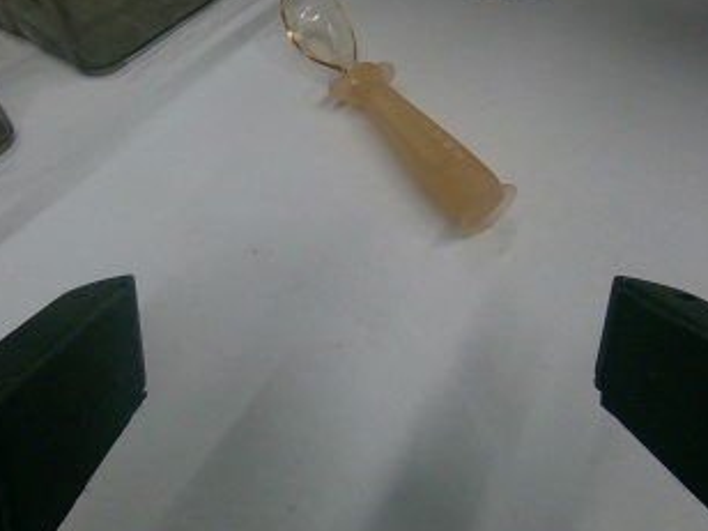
(1) Which is farther away in this picture, the spot at <228, 171> or the spot at <405, 322>?
Solution: the spot at <228, 171>
(2) Range to the spot at <226, 102>? A rough figure will do. Say it as you would aloud.
Solution: one hundred eighty-nine millimetres
(3) How much distance separates the camera from the spot at <470, 102>? A rough figure will do. Say it as you would aloud.
Solution: two hundred three millimetres
(4) What's the 3D distance the spot at <267, 63> to the spot at <226, 102>? A rough figure will do. Say it as you would aloud.
Solution: twenty-nine millimetres
(5) Distance of the spot at <267, 63> from camera < 100 millimetres? Reply YES or NO.
Solution: NO
(6) The spot at <159, 516>: more than 200 millimetres from the lens or not? Reply YES or NO.
Solution: NO
(7) Estimate the camera's range to the spot at <693, 196>. A rough figure will do. Say it as you would aloud.
Solution: one hundred eighty-five millimetres
(8) How far apart, point to point, are the spot at <405, 322> and the spot at <159, 516>? A rough figure will do. Say it as you would aloud.
Solution: seventy-nine millimetres
